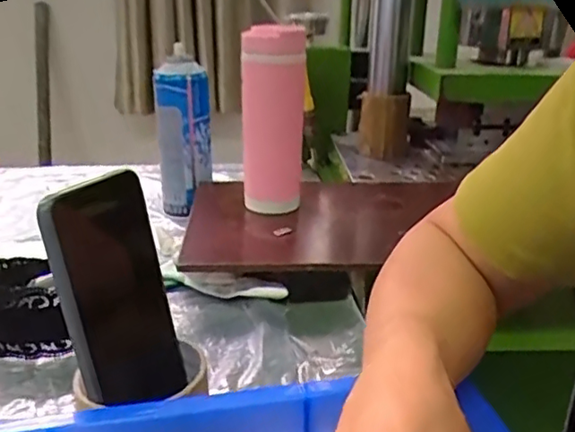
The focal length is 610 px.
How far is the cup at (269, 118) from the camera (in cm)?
64.2
